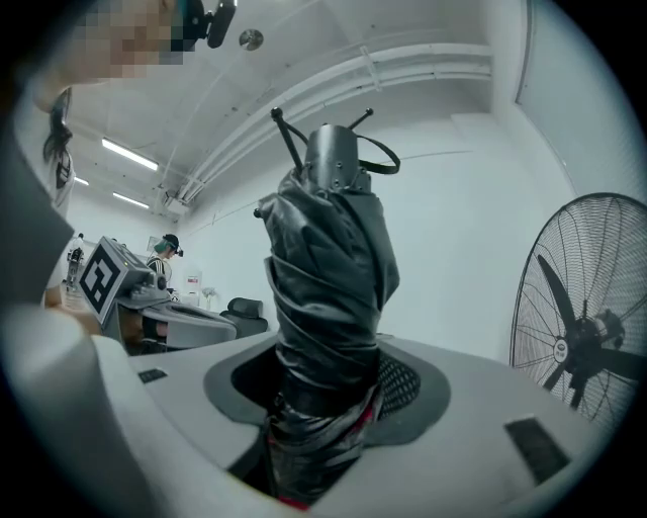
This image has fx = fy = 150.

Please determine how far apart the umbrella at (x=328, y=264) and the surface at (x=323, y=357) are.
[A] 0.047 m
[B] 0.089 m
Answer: [A]
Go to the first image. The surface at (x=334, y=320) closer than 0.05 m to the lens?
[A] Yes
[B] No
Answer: [B]
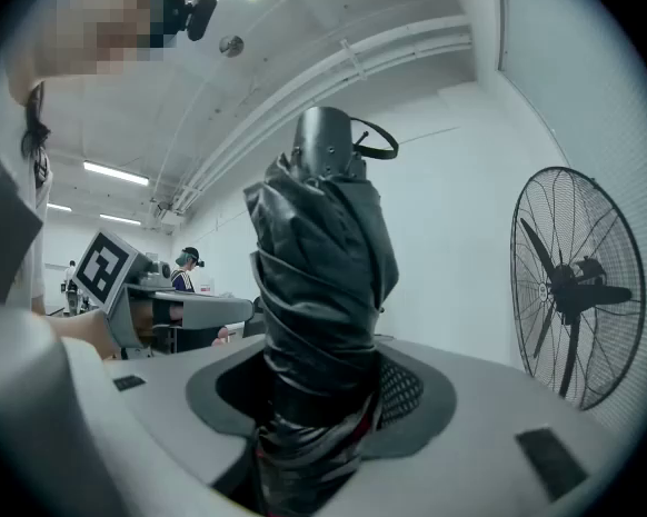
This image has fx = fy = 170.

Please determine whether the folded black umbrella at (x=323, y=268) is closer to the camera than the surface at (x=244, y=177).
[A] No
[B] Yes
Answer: [B]
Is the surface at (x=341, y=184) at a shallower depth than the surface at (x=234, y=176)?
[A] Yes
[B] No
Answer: [A]
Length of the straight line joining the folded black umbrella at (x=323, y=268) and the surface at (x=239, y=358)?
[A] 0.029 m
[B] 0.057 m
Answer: [B]
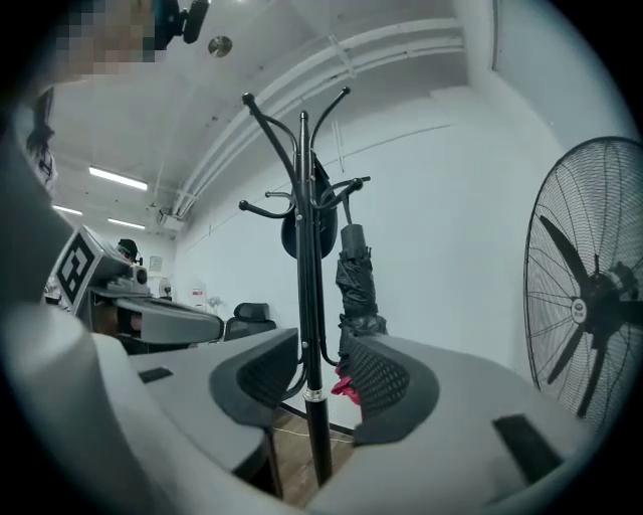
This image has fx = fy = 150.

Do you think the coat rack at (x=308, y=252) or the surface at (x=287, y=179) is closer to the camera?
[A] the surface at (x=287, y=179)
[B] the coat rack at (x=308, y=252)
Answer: [B]
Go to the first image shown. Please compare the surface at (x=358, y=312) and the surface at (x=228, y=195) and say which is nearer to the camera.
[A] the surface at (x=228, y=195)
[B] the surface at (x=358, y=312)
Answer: [B]
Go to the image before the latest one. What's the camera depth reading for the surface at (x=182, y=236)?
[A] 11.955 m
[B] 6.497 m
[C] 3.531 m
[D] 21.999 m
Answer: [C]
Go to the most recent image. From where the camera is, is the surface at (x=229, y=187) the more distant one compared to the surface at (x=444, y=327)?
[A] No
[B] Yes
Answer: [B]
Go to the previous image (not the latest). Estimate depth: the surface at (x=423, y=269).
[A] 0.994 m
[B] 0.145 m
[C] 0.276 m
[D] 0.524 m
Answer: [A]
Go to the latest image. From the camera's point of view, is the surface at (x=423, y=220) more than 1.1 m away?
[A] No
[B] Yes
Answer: [A]
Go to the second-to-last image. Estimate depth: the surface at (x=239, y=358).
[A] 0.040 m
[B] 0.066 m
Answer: [B]
